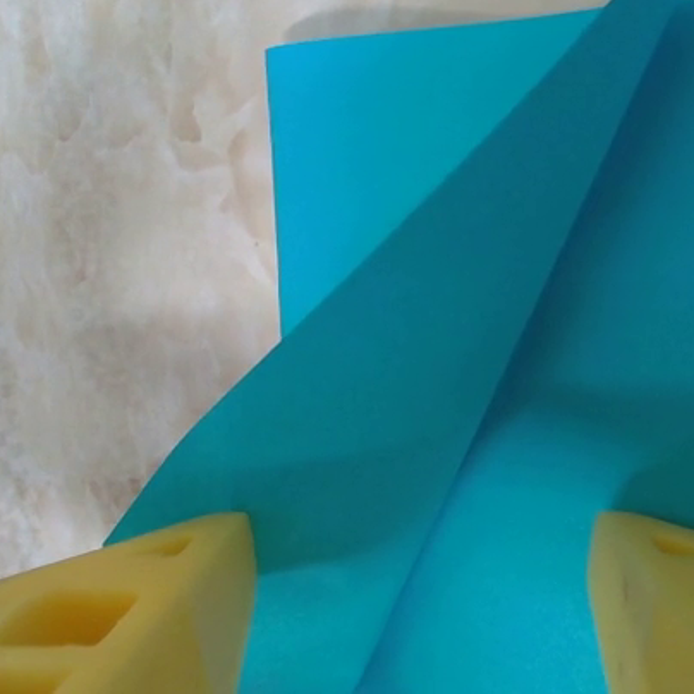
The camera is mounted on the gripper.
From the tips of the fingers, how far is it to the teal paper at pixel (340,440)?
The teal paper at pixel (340,440) is located 2.0 centimetres from the end effector's fingertips.
